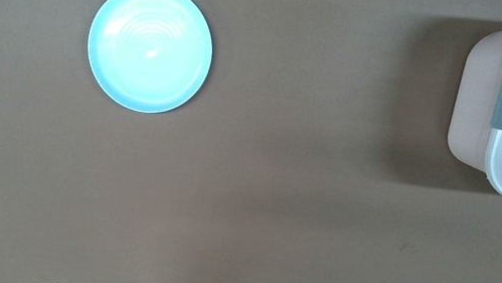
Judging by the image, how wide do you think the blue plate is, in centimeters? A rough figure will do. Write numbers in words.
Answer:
eighteen centimetres
